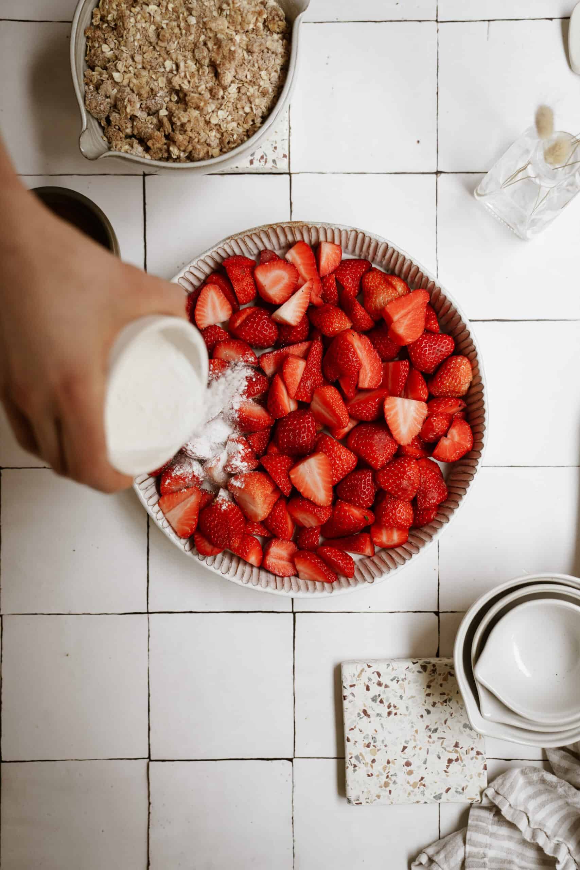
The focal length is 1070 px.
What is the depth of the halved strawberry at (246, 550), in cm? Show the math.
Endpoints: (234, 546), (260, 564)
True size: about 2.1 cm
Apparent size = sqrt((260 - 234)^2 + (564 - 546)^2) = 32 px
Depth = focal length * true size / apparent size = 1070 * 2.1 / 32 = 70.2 cm
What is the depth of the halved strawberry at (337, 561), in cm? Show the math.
Endpoints: (320, 546), (352, 577)
True size: about 2.9 cm
Apparent size = sqrt((352 - 320)^2 + (577 - 546)^2) = 45 px
Depth = focal length * true size / apparent size = 1070 * 2.9 / 45 = 69.0 cm
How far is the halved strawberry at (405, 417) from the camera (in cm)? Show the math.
Endpoints: (402, 397), (402, 445)
True size: about 3.1 cm
Apparent size = 445 - 397 = 48 px
Depth = focal length * true size / apparent size = 1070 * 3.1 / 48 = 69.1 cm
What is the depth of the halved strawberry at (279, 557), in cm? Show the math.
Endpoints: (280, 538), (280, 576)
True size: about 2.5 cm
Apparent size = 576 - 538 = 38 px
Depth = focal length * true size / apparent size = 1070 * 2.5 / 38 = 70.4 cm
